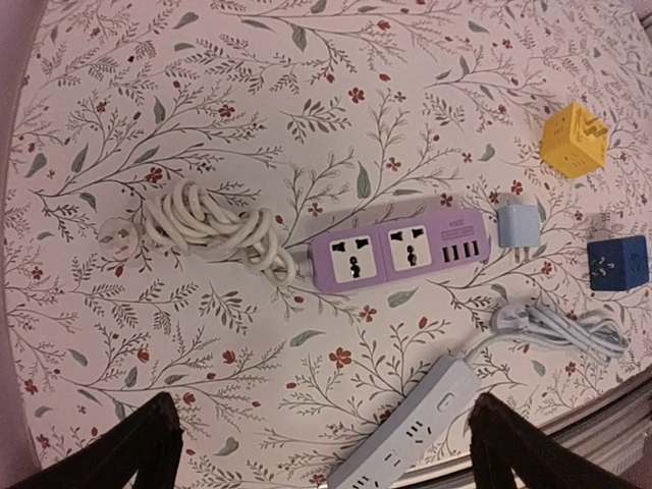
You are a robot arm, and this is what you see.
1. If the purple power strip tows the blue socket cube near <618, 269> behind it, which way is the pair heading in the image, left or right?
left
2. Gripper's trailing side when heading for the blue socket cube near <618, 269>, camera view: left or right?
left
